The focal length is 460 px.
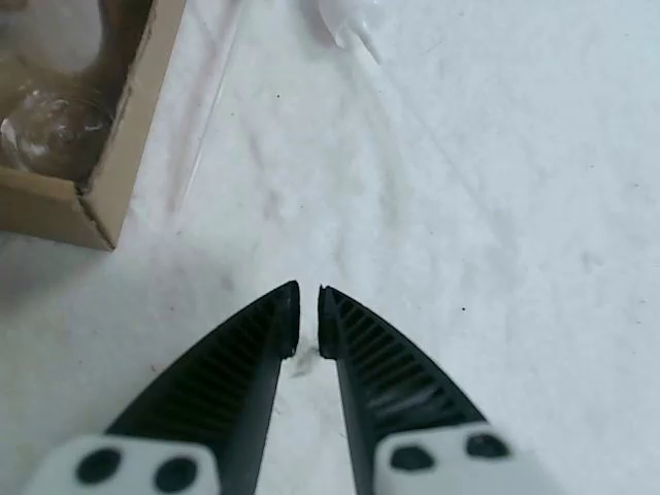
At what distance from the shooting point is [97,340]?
17.0cm

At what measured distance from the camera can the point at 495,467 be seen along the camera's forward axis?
78mm

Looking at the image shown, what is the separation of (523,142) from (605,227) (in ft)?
0.212

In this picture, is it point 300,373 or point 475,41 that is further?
point 475,41

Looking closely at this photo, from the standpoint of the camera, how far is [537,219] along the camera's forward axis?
0.243 metres

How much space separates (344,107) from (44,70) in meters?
0.126

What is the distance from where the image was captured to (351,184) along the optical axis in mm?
216

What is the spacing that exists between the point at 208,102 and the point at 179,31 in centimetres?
3.8

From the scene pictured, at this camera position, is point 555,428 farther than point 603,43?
No

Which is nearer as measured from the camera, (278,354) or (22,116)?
(278,354)

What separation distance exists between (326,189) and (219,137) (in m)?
0.052

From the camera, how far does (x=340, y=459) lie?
0.606 ft

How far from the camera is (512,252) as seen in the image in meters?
0.233

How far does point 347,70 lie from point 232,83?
5.8 cm

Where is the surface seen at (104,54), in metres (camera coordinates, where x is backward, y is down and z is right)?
(-0.187, -0.078, -0.094)

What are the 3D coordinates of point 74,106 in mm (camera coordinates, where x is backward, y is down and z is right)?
(-184, -56, -104)

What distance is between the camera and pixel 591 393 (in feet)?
0.737

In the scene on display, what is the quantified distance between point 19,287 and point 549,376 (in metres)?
0.226

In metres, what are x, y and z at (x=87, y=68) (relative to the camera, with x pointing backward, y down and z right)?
(-0.184, -0.071, -0.100)

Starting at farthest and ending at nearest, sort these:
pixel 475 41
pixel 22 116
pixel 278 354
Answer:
pixel 475 41
pixel 22 116
pixel 278 354

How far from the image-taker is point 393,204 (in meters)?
0.220

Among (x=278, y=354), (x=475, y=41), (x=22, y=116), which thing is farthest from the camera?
(x=475, y=41)

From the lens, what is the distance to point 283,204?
0.671 feet
